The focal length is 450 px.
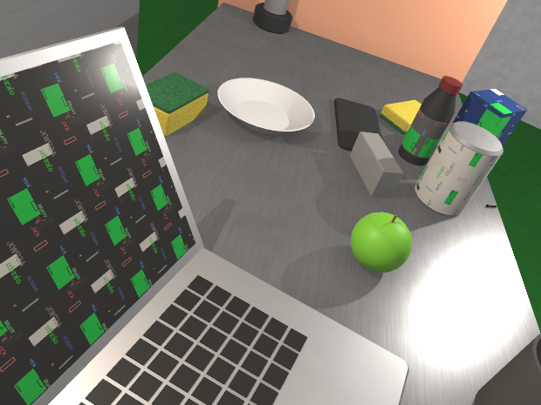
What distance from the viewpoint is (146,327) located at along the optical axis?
1.179ft

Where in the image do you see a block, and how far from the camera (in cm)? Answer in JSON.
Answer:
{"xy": [375, 165], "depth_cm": 57.4}

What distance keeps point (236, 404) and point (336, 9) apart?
86.2cm

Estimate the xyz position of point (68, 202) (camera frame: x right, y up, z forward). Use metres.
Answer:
(-0.133, 0.000, 0.311)

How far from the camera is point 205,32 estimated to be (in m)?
0.85

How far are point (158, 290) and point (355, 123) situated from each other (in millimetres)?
446

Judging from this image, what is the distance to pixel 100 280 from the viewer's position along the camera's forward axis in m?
0.34

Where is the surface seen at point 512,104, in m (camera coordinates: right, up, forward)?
(0.361, 0.147, 0.637)

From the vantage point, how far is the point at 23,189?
0.28 m

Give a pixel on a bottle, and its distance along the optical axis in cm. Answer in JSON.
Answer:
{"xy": [430, 122], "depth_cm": 62.7}

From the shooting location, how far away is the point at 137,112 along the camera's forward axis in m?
0.36

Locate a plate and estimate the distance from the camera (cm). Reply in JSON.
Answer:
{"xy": [265, 105], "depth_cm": 68.7}

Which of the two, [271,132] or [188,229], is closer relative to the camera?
[188,229]

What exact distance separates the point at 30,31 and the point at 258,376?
2.123 feet

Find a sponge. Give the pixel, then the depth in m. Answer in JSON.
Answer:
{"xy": [177, 101], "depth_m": 0.566}

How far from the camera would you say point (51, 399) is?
306 millimetres

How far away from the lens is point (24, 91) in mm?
283

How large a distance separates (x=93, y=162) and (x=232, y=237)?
178 millimetres

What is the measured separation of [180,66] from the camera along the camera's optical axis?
721 mm

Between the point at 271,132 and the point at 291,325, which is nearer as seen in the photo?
the point at 291,325
